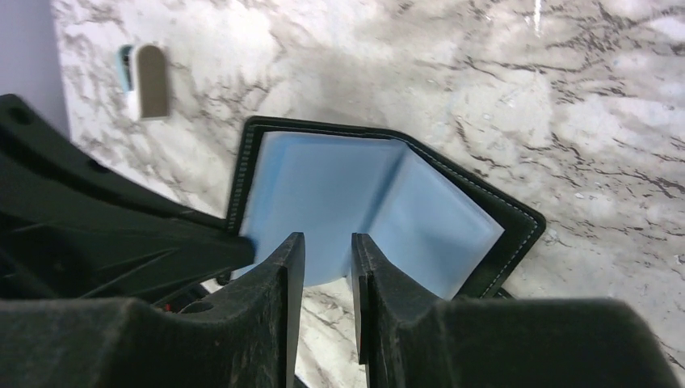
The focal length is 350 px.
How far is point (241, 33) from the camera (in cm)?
23.3
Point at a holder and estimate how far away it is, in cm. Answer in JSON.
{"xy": [517, 222], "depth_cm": 15.3}
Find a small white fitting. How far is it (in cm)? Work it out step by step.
Pixel: (150, 79)
Edge pixels: (139, 45), (148, 120)
Size in the image = √((148 − 139)² + (120 − 45)²) = 76 px
True size ≈ 5.9 cm
Distance = focal length × true size ÷ size in the image = 350 × 5.9 ÷ 76 = 27.2 cm
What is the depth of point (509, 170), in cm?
15.3
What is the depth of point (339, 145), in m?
0.157
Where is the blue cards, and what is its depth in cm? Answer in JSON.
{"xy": [339, 182], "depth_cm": 17.1}
